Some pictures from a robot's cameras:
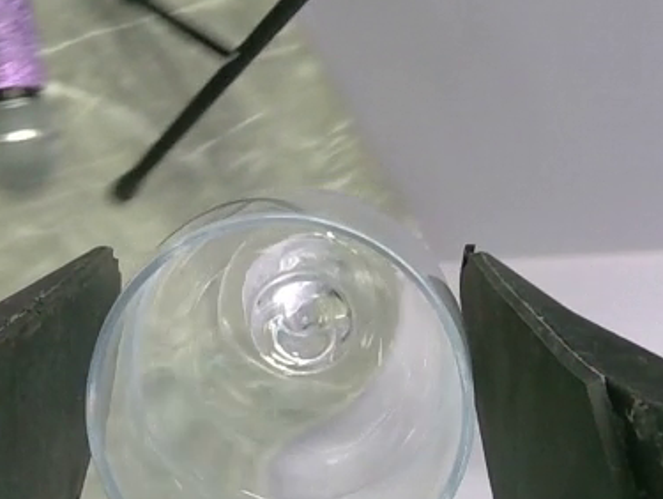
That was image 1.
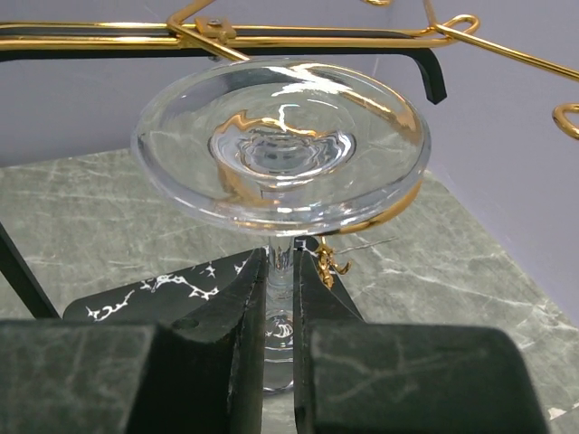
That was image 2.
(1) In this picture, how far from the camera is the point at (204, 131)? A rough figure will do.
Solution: 5 in from the camera.
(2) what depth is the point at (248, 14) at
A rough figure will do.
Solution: 20 in or so.
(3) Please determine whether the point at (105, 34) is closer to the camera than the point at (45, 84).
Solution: Yep.
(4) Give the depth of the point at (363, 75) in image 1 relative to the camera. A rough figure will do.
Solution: It's 28 in away.
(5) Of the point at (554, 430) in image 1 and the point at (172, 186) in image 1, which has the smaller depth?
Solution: I'd say the point at (554, 430) in image 1.
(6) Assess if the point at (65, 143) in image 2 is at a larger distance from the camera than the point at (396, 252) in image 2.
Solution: Yep.
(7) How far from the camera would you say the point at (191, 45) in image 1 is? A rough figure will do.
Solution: About 23 in from the camera.
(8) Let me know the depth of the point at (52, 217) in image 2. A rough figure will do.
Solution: Looks like 17 in.
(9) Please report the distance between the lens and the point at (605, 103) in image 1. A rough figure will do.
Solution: Roughly 24 in.
